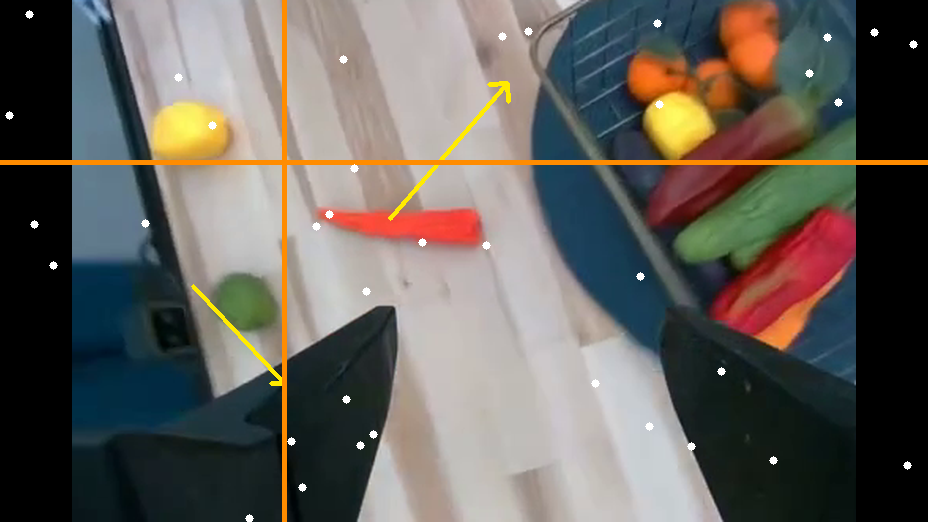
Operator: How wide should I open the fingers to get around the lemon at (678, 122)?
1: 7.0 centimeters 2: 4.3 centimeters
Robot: 2
